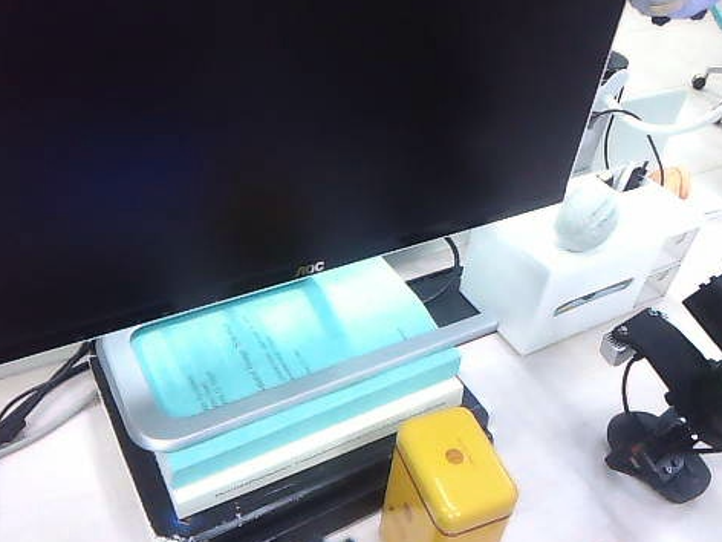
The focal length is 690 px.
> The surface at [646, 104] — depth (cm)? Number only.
88.0
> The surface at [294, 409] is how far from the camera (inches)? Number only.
21.1
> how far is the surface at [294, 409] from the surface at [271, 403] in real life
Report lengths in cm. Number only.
1.9
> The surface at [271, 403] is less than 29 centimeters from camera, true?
Nope
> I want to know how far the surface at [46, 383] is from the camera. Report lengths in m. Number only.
0.651
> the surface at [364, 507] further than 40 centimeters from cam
Yep
